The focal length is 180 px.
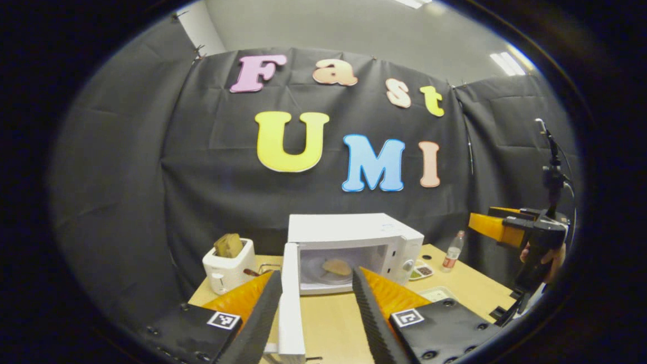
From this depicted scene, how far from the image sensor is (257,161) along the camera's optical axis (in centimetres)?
73.2

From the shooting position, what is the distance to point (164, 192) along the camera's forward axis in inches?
23.13

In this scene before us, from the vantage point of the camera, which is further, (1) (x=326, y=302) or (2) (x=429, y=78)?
(2) (x=429, y=78)

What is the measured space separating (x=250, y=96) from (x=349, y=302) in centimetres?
106.5

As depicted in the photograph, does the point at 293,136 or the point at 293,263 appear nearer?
the point at 293,263

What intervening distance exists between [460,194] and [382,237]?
959 millimetres

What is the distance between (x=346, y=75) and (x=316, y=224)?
918mm

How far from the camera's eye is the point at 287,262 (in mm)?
337

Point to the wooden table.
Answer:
(338, 333)

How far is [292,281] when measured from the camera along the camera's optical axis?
10.67 inches

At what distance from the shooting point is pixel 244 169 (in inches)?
28.14

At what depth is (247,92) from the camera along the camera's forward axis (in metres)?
0.726

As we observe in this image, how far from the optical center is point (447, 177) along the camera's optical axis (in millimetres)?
991

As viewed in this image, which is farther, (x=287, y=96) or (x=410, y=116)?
(x=410, y=116)

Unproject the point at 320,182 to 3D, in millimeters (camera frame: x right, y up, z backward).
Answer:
(-13, -1, -815)

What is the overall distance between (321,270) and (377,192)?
0.523 m

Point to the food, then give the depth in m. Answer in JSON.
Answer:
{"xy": [337, 266], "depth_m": 0.573}

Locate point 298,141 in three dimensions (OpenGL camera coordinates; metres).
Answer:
(-0.115, 0.215, -0.807)

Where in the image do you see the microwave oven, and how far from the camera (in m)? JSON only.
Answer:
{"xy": [352, 238], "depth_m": 0.467}

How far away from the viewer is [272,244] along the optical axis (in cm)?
74.2
